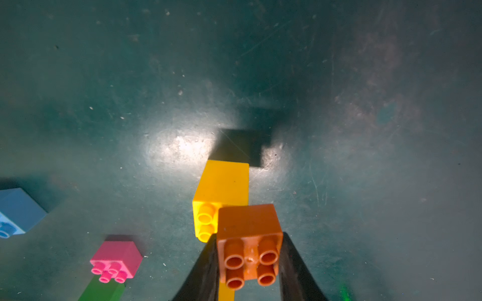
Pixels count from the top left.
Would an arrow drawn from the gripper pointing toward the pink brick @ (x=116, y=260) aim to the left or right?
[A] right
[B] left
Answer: B
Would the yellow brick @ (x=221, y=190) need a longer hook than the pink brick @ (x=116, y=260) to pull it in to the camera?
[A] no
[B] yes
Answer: A
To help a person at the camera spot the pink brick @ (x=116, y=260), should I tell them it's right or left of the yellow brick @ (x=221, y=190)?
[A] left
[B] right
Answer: A
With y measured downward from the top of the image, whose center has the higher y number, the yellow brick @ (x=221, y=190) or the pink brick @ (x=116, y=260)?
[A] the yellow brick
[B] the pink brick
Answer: B
